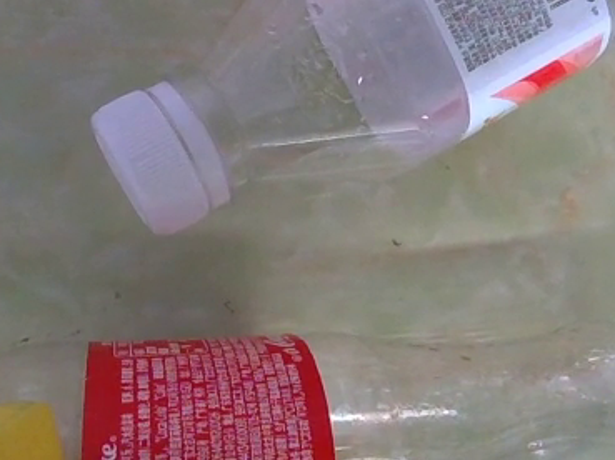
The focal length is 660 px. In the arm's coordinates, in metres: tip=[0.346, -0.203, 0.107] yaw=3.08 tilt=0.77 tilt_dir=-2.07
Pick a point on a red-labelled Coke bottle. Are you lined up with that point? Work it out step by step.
Red-labelled Coke bottle: at (342, 444)
Spot straight below the gripper: (304, 370)
Error right in the image ≈ 0.007 m
Error up in the image ≈ -0.013 m
Image right, in the arm's axes = (cos(yaw), sin(yaw)) = (cos(3.08), sin(3.08)) = (-0.998, 0.062)
Image up, in the arm's axes = (-sin(yaw), cos(yaw)) = (-0.062, -0.998)
Move = error right × image right + error up × image up = 0.007 × (-0.998, 0.062) + (-0.013) × (-0.062, -0.998) = (-0.006, 0.013) m
New position = tip + move = (0.346, -0.203) + (-0.006, 0.013) = (0.340, -0.190) m
Length of the move = √((-0.006)² + 0.013²) = 0.014 m
Lined up (within 0.02 m)? 0.014 < 0.02, so yes
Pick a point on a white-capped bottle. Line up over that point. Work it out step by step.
White-capped bottle: at (475, 10)
Spot straight below the gripper: (304, 370)
Error right in the image ≈ 0.034 m
Error up in the image ≈ 0.079 m
Image right, in the arm's axes = (cos(yaw), sin(yaw)) = (cos(3.08), sin(3.08)) = (-0.998, 0.062)
Image up, in the arm's axes = (-sin(yaw), cos(yaw)) = (-0.062, -0.998)
Move = error right × image right + error up × image up = 0.034 × (-0.998, 0.062) + 0.079 × (-0.062, -0.998) = (-0.039, -0.077) m
New position = tip + move = (0.346, -0.203) + (-0.039, -0.077) = (0.307, -0.280) m
Length of the move = √((-0.039)² + (-0.077)²) = 0.086 m
Lined up before moving (within 0.02 m)? 0.086 ≥ 0.02, so no
